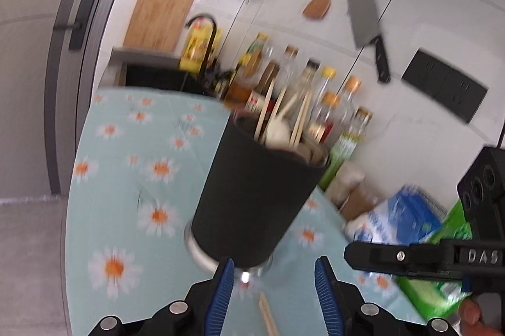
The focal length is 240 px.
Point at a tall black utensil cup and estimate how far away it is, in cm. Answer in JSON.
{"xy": [256, 190], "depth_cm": 20.4}
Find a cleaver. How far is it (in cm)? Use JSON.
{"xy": [362, 5], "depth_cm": 43.2}
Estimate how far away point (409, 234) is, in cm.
38.2
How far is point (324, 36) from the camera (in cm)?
55.3
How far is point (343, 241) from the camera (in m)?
0.43
